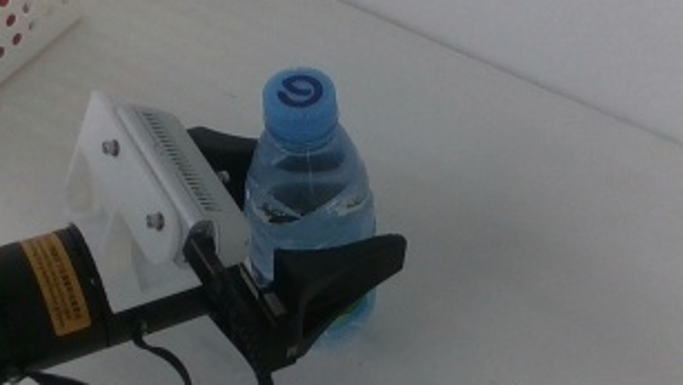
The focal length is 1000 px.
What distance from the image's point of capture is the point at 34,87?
0.665 metres

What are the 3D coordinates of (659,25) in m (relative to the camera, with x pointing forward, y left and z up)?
(0.588, -0.181, 0.094)

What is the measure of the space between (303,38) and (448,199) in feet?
0.563

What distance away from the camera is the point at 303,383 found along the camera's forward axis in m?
0.521

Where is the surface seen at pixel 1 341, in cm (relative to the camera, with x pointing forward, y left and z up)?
(38.7, 13.3, -5.8)

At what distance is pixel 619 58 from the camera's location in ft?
2.034

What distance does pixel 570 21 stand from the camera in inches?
24.56

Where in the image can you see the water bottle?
[305,199]

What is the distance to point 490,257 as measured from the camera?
577 mm

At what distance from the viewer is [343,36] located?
70.5 centimetres

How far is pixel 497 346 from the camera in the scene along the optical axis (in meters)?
0.537

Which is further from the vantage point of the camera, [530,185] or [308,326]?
[530,185]

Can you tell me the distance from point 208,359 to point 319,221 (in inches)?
4.81

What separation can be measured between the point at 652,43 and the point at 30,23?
38.6 centimetres

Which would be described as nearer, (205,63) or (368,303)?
(368,303)

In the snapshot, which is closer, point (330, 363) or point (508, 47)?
point (330, 363)

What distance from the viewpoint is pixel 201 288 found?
42.2 cm

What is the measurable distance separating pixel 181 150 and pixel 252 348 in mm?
86
